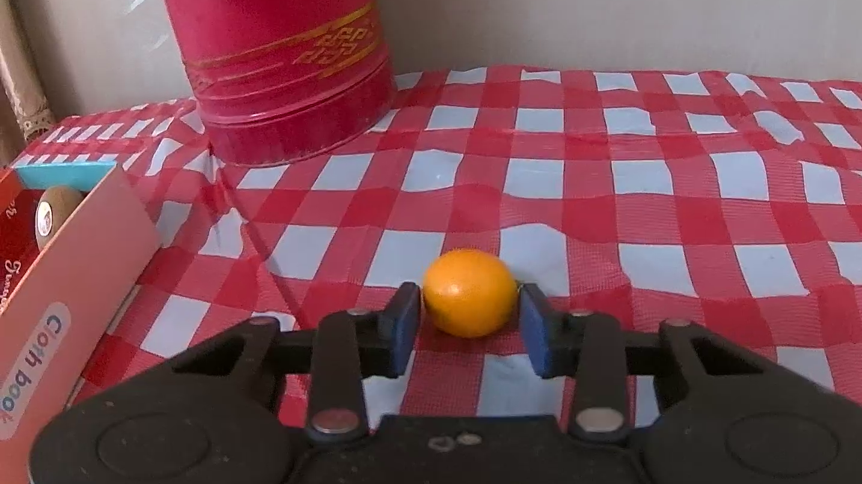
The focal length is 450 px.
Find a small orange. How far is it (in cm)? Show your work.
Location: (469, 287)
Opposite edges: (470, 248), (470, 337)
Span in pixels = 337 − 248 = 89 px
True span ≈ 3.3 cm
Depth = focal length × true span / span in pixels = 450 × 3.3 / 89 = 16.7 cm
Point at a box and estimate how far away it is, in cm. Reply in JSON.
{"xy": [121, 236], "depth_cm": 18.9}
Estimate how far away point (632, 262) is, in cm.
18.5
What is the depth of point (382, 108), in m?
0.31
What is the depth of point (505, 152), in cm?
26.2
